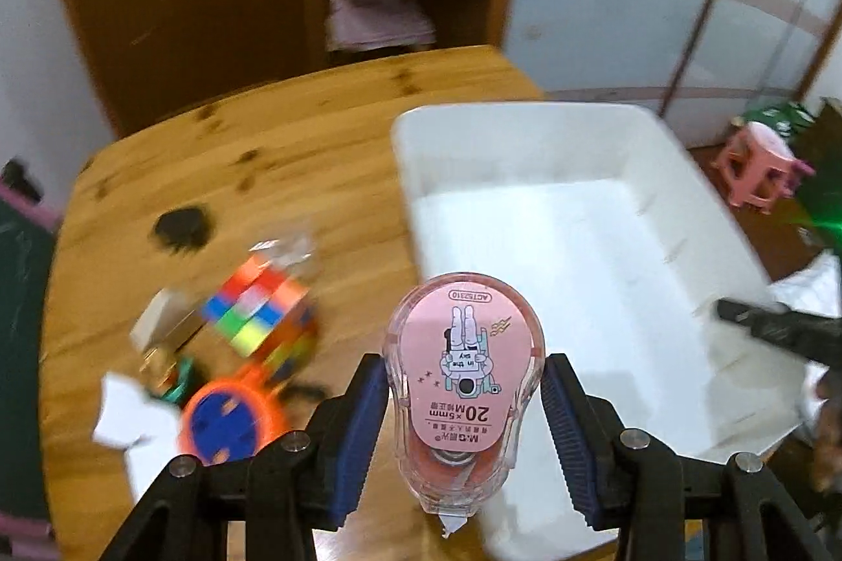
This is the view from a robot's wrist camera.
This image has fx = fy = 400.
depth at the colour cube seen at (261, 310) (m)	0.23
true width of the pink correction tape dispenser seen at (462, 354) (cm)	4
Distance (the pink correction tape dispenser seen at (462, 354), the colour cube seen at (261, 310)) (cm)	18
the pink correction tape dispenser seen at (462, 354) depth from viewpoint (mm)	110
